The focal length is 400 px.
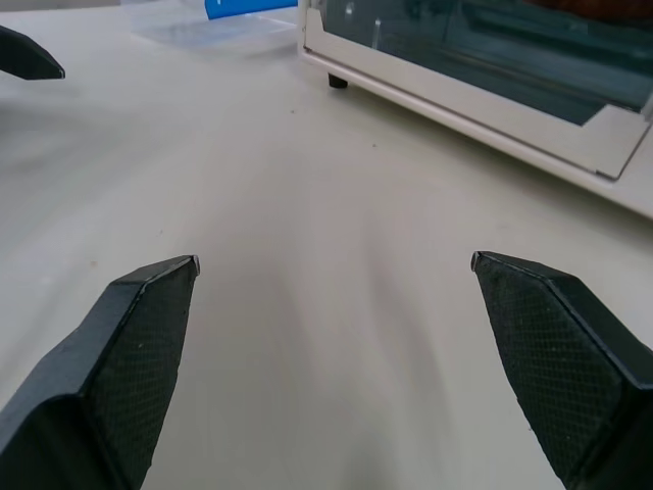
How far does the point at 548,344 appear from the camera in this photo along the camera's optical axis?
7.2cm

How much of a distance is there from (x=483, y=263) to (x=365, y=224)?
0.384 ft

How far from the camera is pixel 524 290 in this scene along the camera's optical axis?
0.261ft

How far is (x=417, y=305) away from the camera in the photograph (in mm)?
172

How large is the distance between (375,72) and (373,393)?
0.23 metres

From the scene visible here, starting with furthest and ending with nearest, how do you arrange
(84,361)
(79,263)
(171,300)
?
(79,263) → (171,300) → (84,361)

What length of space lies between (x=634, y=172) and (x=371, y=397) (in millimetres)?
177

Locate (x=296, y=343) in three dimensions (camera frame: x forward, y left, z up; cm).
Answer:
(15.5, 1.0, -3.8)

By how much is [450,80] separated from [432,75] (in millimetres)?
14

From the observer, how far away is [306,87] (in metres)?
0.35

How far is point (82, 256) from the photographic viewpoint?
182mm

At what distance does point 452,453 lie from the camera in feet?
0.41

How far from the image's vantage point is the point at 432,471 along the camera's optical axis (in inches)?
4.79

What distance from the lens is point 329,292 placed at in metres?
0.18

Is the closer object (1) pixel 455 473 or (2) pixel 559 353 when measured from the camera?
(2) pixel 559 353

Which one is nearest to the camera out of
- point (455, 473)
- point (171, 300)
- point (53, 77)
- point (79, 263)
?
point (171, 300)

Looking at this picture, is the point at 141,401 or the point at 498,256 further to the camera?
the point at 498,256

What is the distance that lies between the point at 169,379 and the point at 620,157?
23.1 cm

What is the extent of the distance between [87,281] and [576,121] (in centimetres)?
25.7

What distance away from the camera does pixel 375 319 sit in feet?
0.55

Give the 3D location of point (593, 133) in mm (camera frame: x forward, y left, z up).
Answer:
(208, -142, 58)

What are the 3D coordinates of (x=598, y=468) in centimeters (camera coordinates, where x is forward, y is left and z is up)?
(6.1, -4.2, -3.4)

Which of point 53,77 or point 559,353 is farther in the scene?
point 53,77
